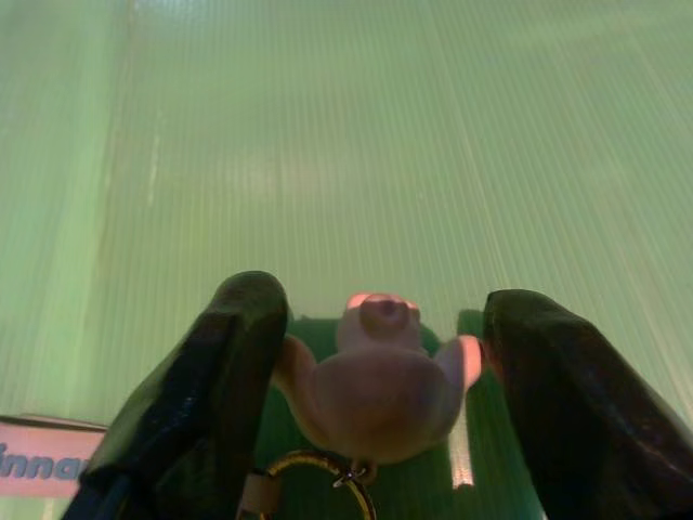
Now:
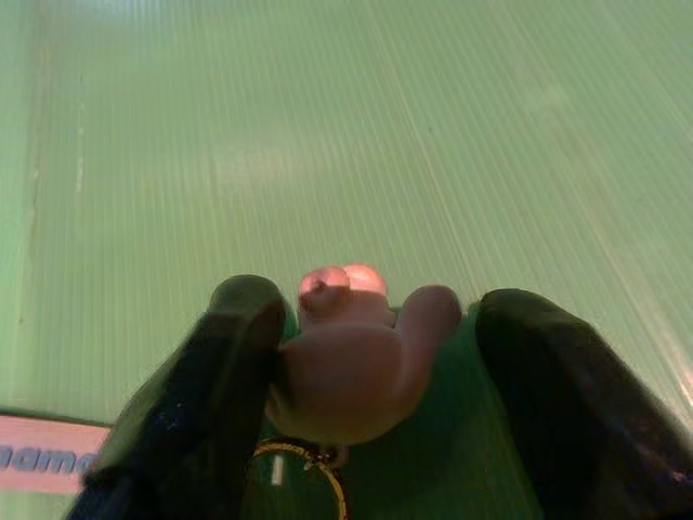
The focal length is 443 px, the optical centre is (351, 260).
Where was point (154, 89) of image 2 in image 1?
[231, 110]
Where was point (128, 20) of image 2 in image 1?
[211, 38]
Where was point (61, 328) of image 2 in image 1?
[123, 339]
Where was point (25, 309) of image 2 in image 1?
[90, 314]
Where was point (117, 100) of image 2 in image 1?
[194, 116]
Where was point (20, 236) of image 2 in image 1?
[89, 240]
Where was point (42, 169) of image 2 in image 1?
[116, 175]
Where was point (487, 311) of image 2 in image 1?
on the gripper
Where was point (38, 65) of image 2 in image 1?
[121, 72]
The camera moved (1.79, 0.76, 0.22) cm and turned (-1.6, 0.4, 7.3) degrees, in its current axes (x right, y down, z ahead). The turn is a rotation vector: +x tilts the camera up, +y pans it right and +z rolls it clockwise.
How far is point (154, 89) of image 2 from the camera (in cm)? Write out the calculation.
In image 1: (231, 110)
Lens distortion: small
Corrected for the turn = (231, 110) rotated by (1.6, -0.4, -7.3) degrees = (207, 113)
Disparity in x = 207 − 154 = 53 px
Pixels from centre = 207 − 351 = -144 px
Depth = (focal length × move right − pixels from centre × move ahead) ÷ disparity = (443 × 1.79 − (-144) × 0.22) ÷ 53 = (792.97 − (-31.68)) ÷ 53 = 824.65 ÷ 53 = 15.6 cm
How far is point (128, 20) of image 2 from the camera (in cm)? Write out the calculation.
In image 1: (211, 38)
Lens distortion: small
Corrected for the turn = (211, 38) rotated by (1.6, -0.4, -7.3) degrees = (177, 42)
Disparity in x = 177 − 128 = 49 px
Pixels from centre = 177 − 351 = -174 px
Depth = (focal length × move right − pixels from centre × move ahead) ÷ disparity = (443 × 1.79 − (-174) × 0.22) ÷ 49 = (792.97 − (-38.28)) ÷ 49 = 831.25 ÷ 49 = 17.0 cm
